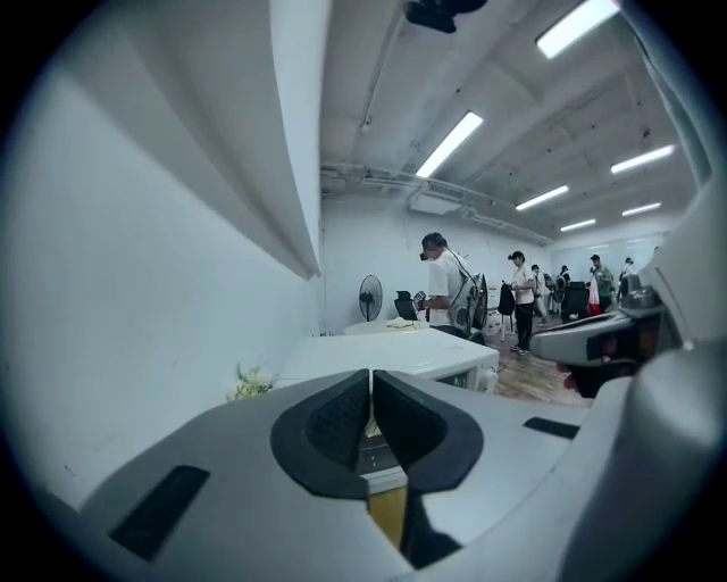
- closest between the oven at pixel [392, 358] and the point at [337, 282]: The oven at pixel [392, 358]
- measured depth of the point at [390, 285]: 10.7 ft
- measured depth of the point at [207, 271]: 0.9 ft
